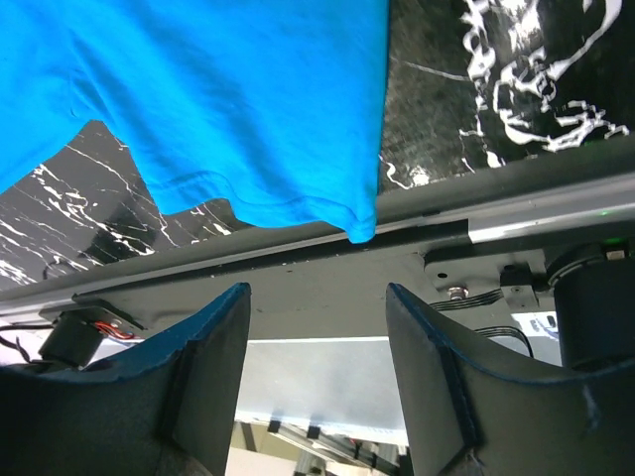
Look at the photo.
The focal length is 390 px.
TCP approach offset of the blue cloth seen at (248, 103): 8.8 cm
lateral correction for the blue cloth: 3.3 cm left
